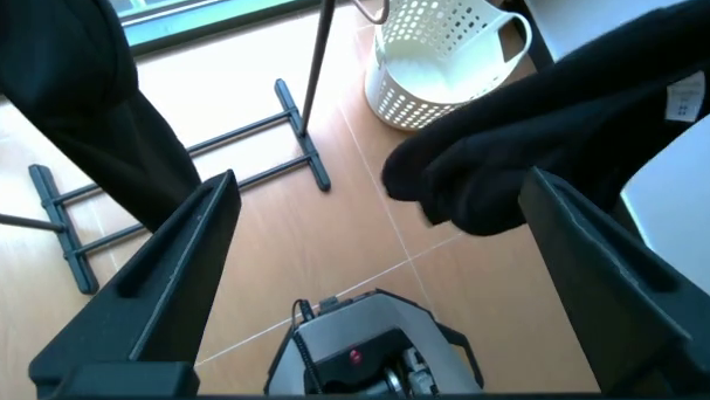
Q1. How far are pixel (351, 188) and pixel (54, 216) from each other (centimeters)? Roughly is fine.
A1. 88 cm

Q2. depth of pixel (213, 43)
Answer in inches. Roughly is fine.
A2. 50 in

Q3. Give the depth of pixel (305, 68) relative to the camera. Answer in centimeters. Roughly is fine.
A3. 133 cm

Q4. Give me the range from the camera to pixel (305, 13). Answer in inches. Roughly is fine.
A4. 53 in

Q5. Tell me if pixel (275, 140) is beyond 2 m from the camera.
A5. No

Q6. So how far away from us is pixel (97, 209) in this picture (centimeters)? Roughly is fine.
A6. 114 cm

